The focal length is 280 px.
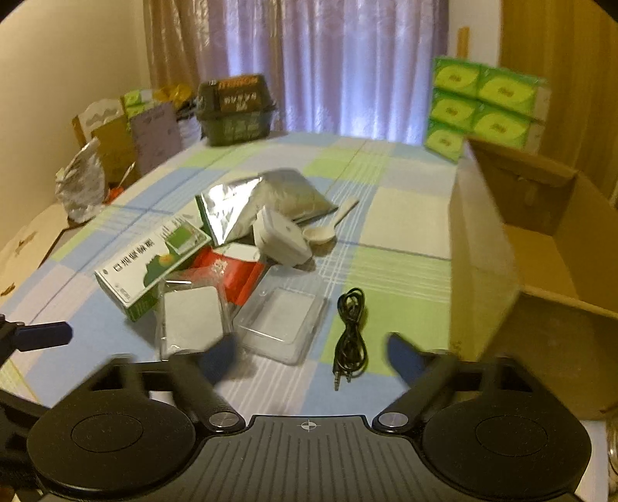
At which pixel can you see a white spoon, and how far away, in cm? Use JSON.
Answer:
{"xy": [329, 227], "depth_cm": 37.8}

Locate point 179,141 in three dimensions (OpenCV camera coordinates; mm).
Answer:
(-693, -684, 1353)

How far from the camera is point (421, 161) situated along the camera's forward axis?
1.874 ft

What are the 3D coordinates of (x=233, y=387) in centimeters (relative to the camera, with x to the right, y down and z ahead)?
(-6.0, 9.8, 21.8)

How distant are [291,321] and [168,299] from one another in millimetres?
114

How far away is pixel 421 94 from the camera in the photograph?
120.4 cm

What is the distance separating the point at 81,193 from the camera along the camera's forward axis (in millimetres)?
910

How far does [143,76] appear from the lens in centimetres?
143.7

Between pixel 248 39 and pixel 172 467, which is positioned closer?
pixel 172 467

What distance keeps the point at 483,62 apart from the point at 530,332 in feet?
2.76

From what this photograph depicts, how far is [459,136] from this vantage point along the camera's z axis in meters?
0.53

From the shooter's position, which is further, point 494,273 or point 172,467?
point 494,273

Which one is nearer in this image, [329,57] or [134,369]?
[134,369]

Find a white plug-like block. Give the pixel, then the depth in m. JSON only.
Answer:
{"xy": [282, 235], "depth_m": 0.296}

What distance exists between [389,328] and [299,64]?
153.1 cm

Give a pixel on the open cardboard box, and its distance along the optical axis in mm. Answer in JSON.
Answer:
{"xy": [540, 278], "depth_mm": 297}

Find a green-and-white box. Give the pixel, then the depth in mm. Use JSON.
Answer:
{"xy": [151, 266], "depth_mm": 241}

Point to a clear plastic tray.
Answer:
(282, 324)

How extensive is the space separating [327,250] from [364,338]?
13.0 cm

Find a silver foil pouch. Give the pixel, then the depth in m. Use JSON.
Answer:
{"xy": [262, 201], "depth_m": 0.346}

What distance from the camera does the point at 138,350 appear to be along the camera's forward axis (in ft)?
0.78

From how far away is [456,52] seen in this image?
723 millimetres

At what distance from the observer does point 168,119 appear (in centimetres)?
120.2
